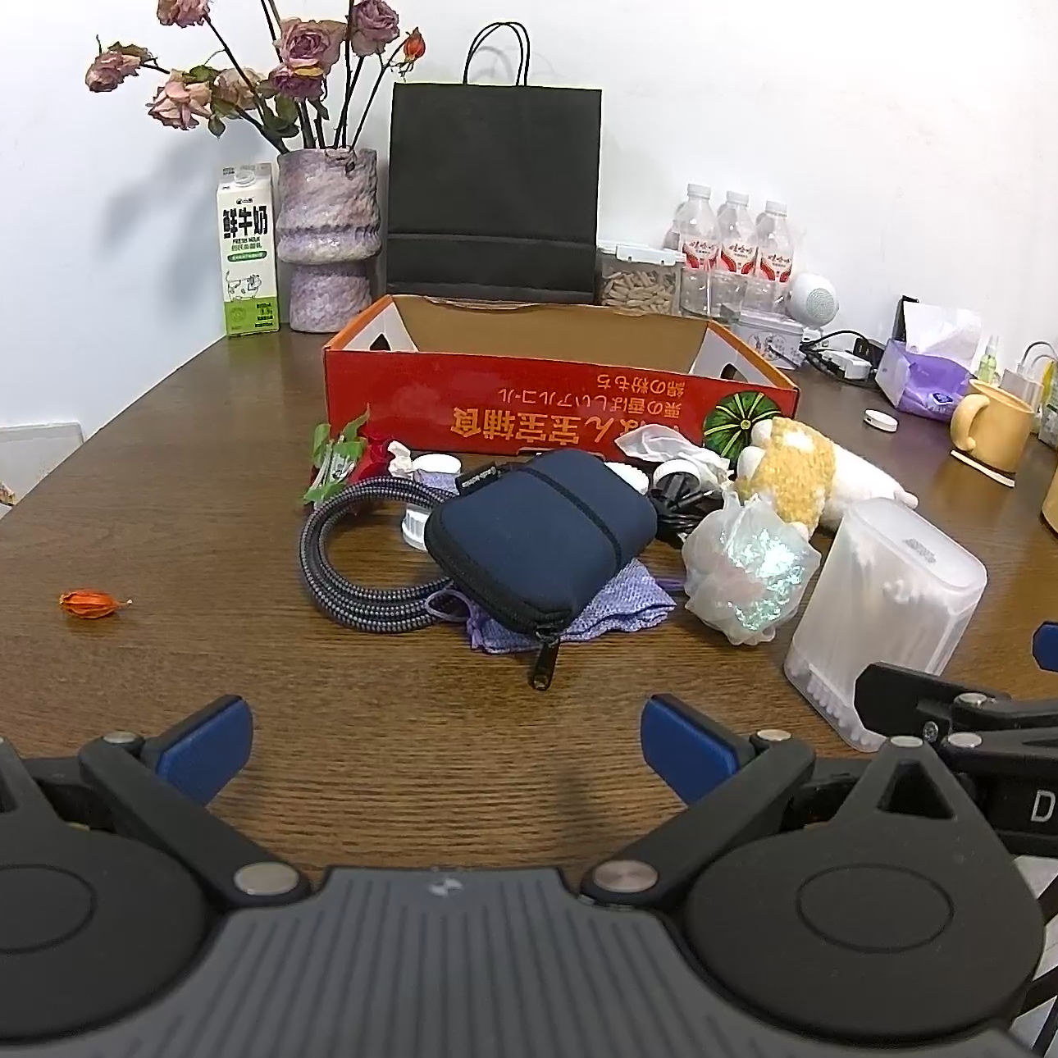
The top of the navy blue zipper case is 5.6 cm above the table.
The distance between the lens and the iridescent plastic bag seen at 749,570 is 23.4 cm.
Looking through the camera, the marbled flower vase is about 66.6 cm away.
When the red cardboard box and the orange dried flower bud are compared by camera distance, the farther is the red cardboard box.
